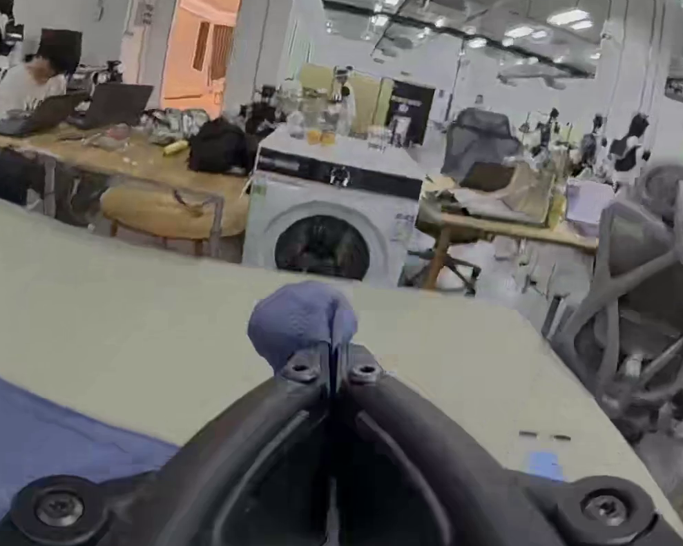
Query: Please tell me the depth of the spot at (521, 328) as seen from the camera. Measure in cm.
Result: ~104.3 centimeters.
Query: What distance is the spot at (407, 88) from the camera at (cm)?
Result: ~705.9 centimeters.
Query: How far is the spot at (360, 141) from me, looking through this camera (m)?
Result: ~1.567 meters.
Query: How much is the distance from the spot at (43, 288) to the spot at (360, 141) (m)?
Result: ~1.283 meters.
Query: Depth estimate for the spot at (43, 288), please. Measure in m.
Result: ~0.716 meters.
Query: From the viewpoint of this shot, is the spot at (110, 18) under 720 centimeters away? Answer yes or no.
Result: Yes.
